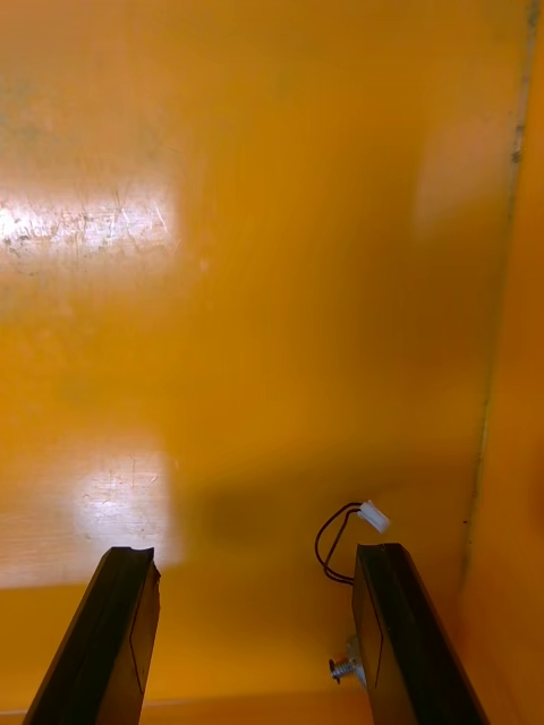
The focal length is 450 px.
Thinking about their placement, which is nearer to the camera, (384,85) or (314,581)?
(384,85)

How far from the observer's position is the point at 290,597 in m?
0.142

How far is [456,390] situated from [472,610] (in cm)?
7.6

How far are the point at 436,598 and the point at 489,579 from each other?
21 mm

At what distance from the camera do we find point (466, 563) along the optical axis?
0.142 metres

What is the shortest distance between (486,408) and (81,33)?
0.458 ft

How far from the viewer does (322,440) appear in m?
0.127

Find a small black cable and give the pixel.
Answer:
(373, 517)

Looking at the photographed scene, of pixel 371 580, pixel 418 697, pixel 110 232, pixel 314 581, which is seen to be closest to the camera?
pixel 418 697

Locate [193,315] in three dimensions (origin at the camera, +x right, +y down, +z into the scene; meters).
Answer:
(-0.018, -0.009, 0.116)

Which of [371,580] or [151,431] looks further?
[151,431]

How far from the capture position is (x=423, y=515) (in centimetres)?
13.6

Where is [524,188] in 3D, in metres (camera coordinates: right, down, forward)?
(0.065, -0.041, 0.110)

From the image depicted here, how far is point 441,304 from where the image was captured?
11.8 centimetres

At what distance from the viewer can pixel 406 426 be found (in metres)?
0.128

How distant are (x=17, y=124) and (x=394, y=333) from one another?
10.6 cm

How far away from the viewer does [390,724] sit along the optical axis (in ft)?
0.247

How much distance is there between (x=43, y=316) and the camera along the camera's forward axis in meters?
0.114
